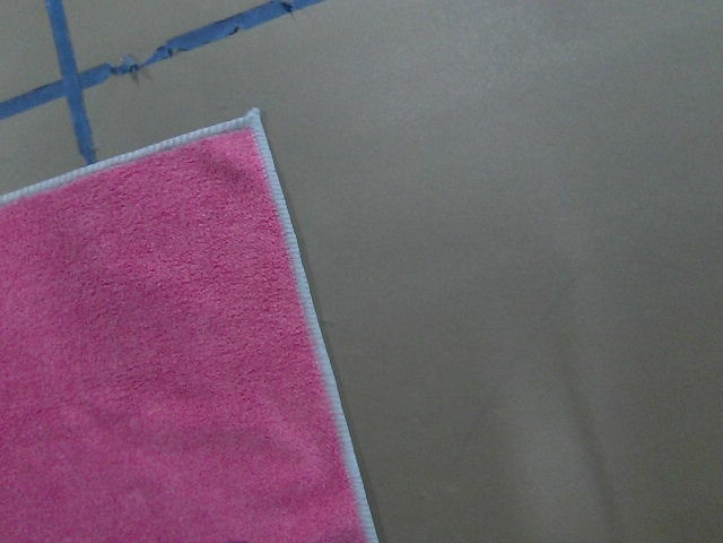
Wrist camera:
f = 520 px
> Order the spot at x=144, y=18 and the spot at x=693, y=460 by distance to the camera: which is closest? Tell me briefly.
It looks like the spot at x=693, y=460 is nearer.
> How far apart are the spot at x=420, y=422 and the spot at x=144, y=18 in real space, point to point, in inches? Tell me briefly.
The distance is about 10.4 inches.
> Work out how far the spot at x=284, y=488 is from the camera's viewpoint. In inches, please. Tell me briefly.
Roughly 10.1 inches from the viewpoint.
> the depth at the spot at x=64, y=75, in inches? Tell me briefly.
About 11.6 inches.
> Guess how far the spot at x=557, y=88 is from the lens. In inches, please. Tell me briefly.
Looks like 10.0 inches.
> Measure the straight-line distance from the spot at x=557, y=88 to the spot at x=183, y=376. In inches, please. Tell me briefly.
About 9.3 inches.
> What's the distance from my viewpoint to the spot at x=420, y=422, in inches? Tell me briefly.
9.9 inches from the camera.
